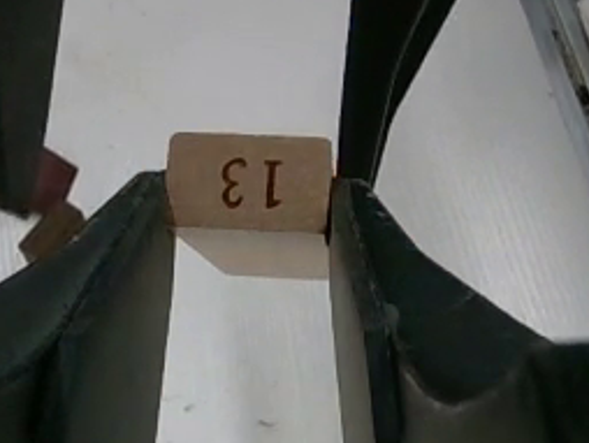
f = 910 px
Query: width of the light tan wooden block located at (233, 179) in mm?
Result: That'd be about 14 millimeters.
Query: Report the longest visible dimension of the light tan wooden block located at (233, 179). (in mm)
Result: Looks like 25 millimeters.
Query: Find the distance between the light tan wooden block located at (233, 179) and the camera. (in mm)
Result: It's roughly 139 millimeters from the lens.
